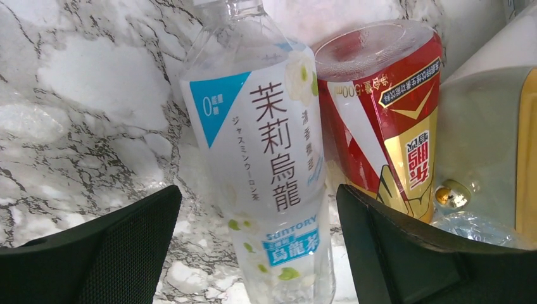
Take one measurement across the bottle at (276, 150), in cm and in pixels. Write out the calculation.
Actual size ~ 5.5 cm
Edges: (205, 157), (322, 146)
Size in the image = sqrt((322 - 205)**2 + (157 - 146)**2) = 118 px
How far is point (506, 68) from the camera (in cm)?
12.2
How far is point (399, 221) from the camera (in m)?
0.092
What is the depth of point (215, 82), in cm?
10.3
